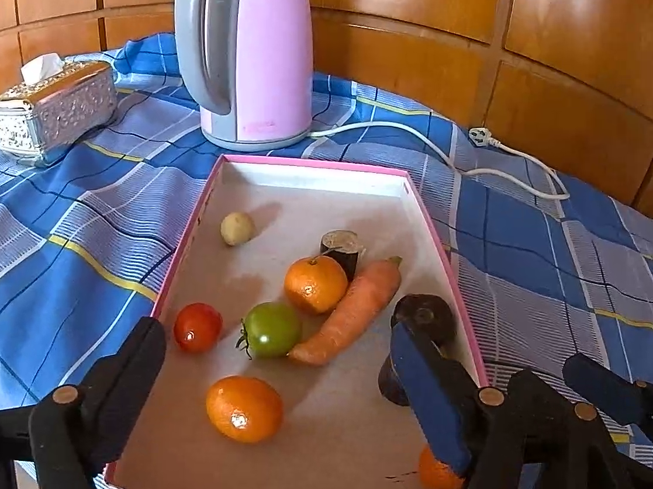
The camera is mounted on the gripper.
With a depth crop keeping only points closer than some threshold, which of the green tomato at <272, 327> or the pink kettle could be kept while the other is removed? the green tomato
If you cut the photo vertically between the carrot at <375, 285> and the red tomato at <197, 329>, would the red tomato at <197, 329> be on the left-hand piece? yes
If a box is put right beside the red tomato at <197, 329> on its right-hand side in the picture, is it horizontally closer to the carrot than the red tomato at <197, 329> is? yes
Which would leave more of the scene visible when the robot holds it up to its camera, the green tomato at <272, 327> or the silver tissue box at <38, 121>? the green tomato
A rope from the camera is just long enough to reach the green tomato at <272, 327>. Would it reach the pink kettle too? no
